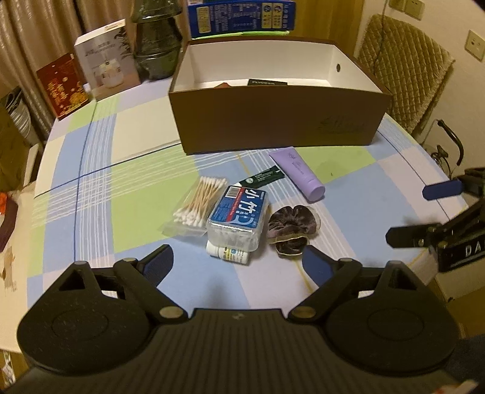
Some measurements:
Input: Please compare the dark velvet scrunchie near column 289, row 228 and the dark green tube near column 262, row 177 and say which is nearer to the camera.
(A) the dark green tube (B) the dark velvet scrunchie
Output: B
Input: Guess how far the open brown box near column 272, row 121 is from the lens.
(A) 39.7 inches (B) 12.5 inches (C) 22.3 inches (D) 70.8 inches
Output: B
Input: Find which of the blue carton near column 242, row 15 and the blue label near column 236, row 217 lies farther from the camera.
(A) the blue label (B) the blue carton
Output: B
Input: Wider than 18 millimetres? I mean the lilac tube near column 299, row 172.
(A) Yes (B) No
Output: A
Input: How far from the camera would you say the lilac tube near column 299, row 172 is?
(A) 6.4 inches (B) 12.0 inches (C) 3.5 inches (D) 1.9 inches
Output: B
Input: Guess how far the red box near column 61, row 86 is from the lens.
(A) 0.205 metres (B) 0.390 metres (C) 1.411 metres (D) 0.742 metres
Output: B
